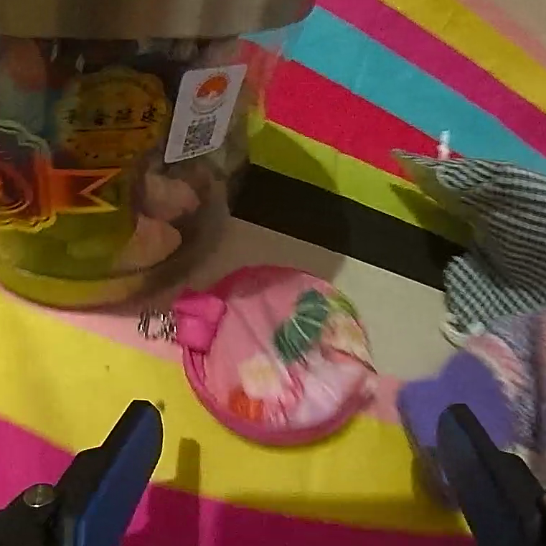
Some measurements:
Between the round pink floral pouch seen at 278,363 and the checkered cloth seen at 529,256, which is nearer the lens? round pink floral pouch
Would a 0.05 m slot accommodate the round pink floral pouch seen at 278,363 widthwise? No
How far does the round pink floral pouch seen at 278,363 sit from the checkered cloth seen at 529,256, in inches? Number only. 5.0
